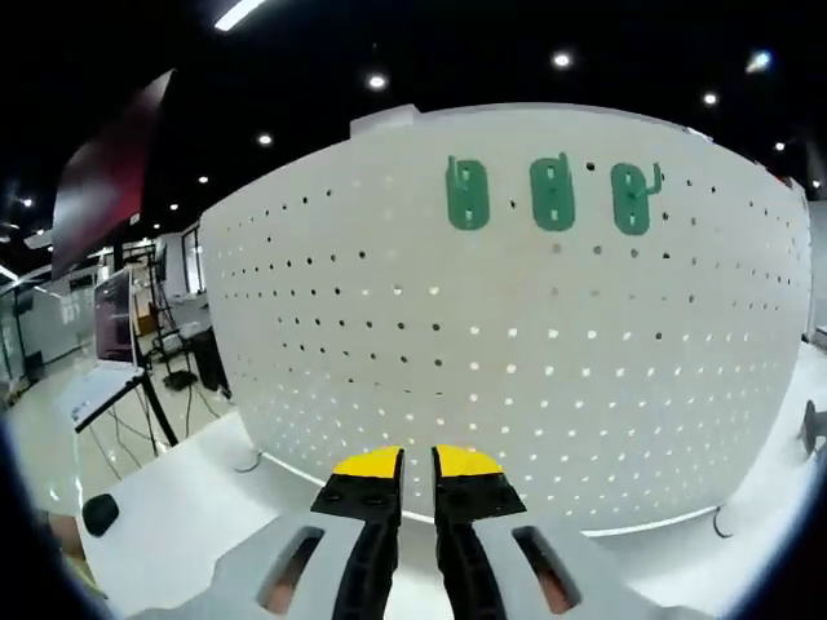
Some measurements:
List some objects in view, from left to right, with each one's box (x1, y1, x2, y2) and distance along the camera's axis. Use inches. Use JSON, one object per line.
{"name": "white pegboard", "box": [200, 108, 810, 530], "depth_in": 5.3}
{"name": "green plastic hook", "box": [446, 156, 490, 230], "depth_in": 5.9}
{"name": "green plastic hook", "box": [530, 152, 575, 231], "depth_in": 5.1}
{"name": "green plastic hook", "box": [611, 163, 663, 235], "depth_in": 4.4}

